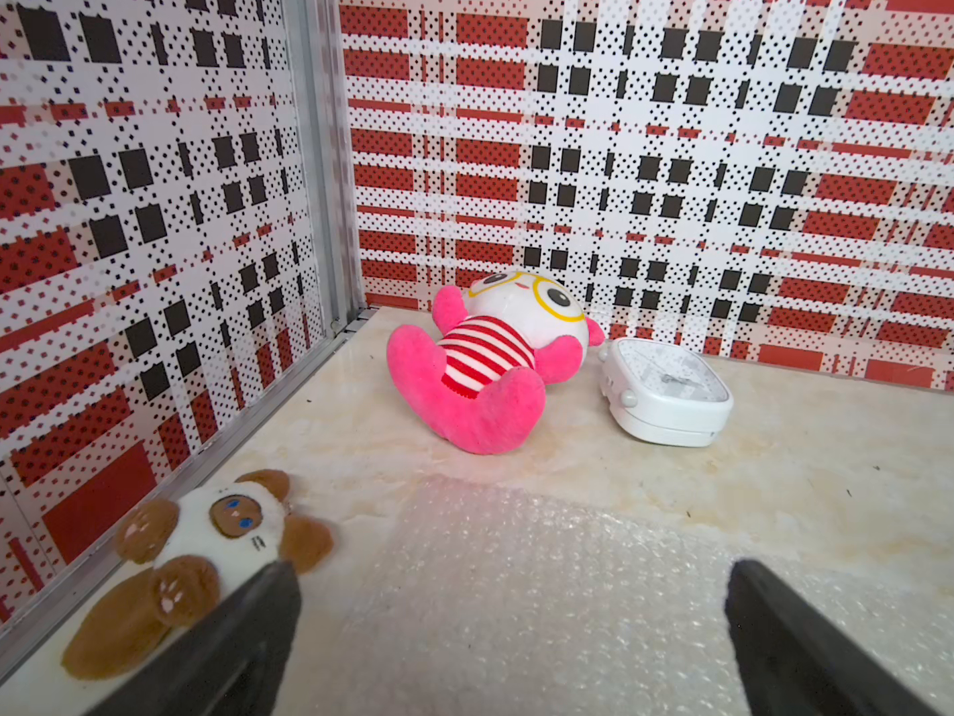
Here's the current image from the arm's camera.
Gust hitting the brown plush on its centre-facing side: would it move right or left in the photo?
left
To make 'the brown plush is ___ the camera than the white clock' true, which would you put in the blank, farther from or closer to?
closer to
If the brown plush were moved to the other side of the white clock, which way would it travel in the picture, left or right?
right
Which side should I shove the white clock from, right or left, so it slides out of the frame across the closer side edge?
left
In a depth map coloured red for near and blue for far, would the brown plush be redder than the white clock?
yes
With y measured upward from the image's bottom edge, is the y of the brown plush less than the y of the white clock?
yes
